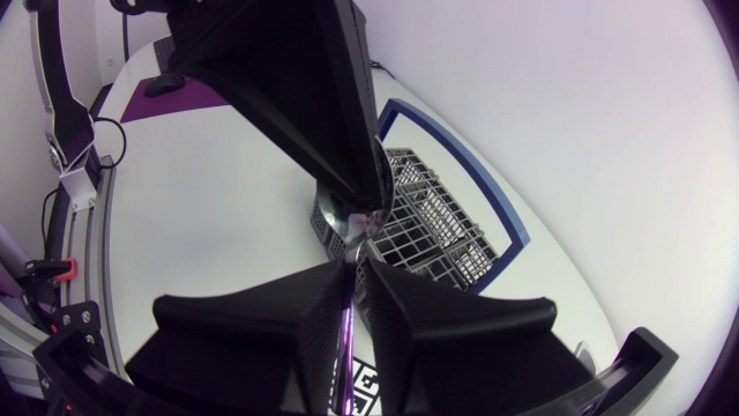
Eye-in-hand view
Which is farther from the spot the photo was taken from, pixel (x=286, y=65) or pixel (x=201, y=281)? Reply in plain English.
Seen from the camera, of pixel (x=286, y=65) and pixel (x=201, y=281) the further one is pixel (x=201, y=281).
what is the distance from camera to pixel (x=394, y=41) minus the distance to pixel (x=516, y=24)
Reply in plain English.
Taking pixel (x=516, y=24) as the reference, pixel (x=394, y=41) is farther away by 38.2 centimeters.
If I'm looking through this camera, how far away is pixel (x=422, y=206)? Reply in plain English.
Pixel (x=422, y=206) lies at roughly 30.8 centimeters from the camera.
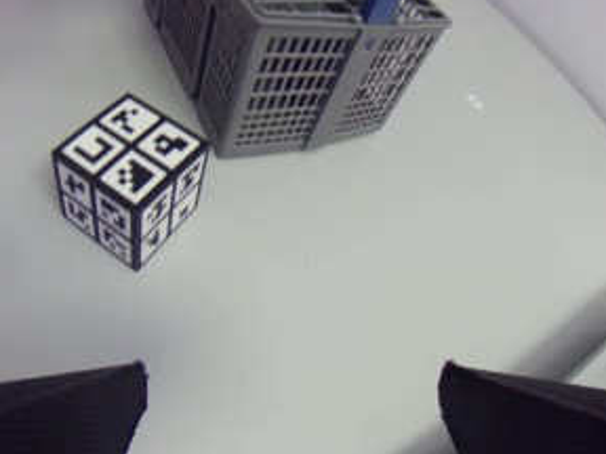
Which is farther from the spot the photo was taken from, pixel (x=453, y=192) or pixel (x=493, y=352)? Reply in plain English.
Seen from the camera, of pixel (x=453, y=192) and pixel (x=493, y=352) the further one is pixel (x=453, y=192).
If I'm looking through this camera, how far away is pixel (x=413, y=406)? Reply in plain English.
Pixel (x=413, y=406) lies at roughly 26.5 centimeters from the camera.
